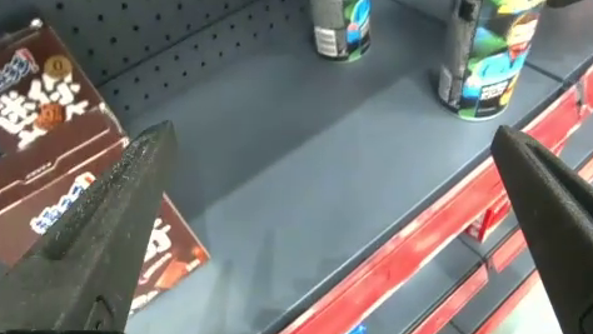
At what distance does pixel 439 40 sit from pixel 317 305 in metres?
0.336

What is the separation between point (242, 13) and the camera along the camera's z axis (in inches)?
18.38

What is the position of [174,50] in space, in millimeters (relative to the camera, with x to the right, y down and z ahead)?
(-130, -127, 445)

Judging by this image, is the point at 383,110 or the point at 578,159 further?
the point at 578,159

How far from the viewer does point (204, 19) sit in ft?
1.464

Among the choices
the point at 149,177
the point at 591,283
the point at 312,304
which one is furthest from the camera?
the point at 312,304

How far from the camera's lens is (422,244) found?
0.345m

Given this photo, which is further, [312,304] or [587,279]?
[312,304]

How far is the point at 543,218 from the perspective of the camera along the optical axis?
0.098 metres

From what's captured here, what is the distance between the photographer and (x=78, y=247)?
3.17 inches

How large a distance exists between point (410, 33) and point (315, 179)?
0.238m

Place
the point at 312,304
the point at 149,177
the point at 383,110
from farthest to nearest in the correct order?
the point at 383,110
the point at 312,304
the point at 149,177

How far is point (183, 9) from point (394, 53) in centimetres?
23.6

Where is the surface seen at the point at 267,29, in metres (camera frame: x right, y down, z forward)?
(-0.034, -0.169, 0.501)

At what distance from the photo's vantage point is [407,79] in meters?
0.436

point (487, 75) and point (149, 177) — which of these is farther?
point (487, 75)

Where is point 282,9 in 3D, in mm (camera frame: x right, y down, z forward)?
(-16, -192, 496)

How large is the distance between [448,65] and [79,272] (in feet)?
1.181

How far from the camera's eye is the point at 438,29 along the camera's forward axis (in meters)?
0.485

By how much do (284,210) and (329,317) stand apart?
0.310ft

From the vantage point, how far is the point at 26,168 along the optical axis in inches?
8.38

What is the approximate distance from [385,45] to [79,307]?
18.15 inches

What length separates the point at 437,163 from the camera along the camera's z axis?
36.3cm
